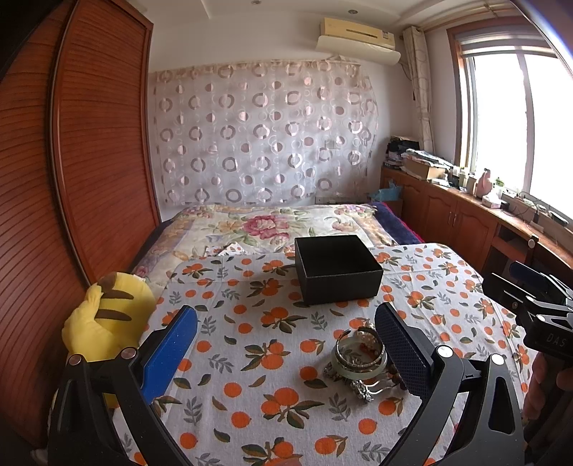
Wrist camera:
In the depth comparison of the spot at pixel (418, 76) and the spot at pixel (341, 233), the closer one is the spot at pixel (341, 233).
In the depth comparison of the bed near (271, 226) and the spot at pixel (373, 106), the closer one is the bed near (271, 226).
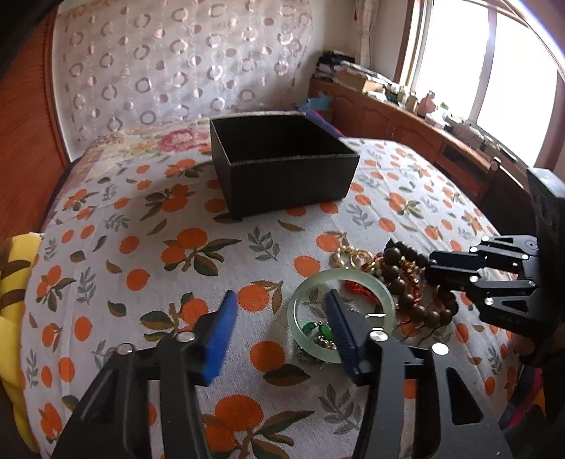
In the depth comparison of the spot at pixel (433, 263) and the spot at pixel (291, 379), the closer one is the spot at pixel (291, 379).
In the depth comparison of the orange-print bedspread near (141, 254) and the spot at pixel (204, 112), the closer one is the orange-print bedspread near (141, 254).
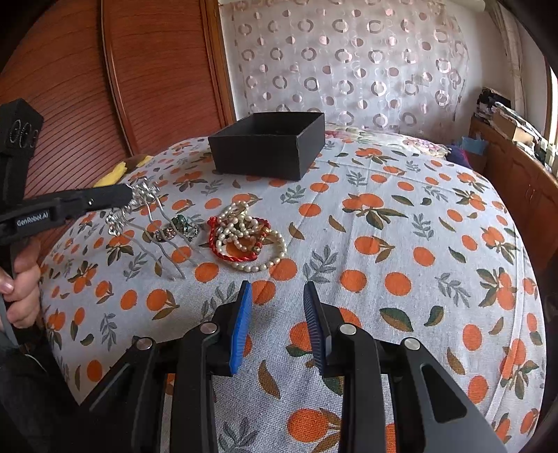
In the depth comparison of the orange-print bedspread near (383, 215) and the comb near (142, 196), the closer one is the comb.
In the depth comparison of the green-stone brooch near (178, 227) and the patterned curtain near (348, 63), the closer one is the green-stone brooch.
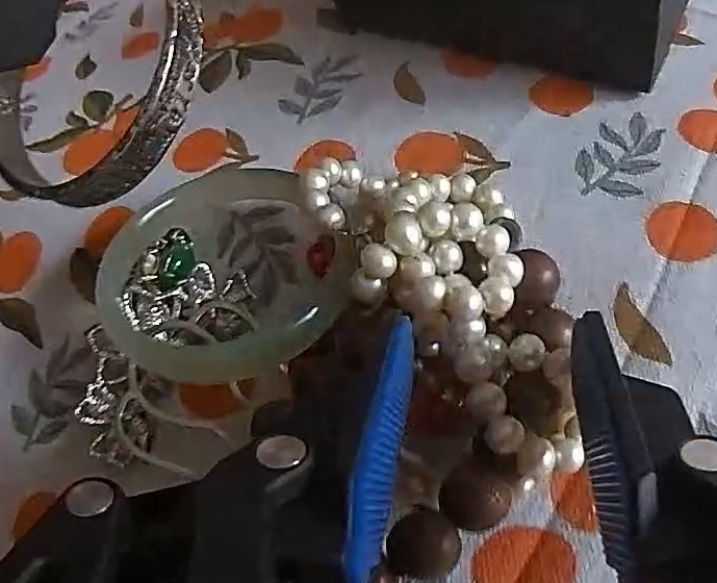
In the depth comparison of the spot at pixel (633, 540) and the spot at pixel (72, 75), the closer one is the spot at pixel (633, 540).
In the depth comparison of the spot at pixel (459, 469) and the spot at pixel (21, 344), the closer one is the spot at pixel (459, 469).
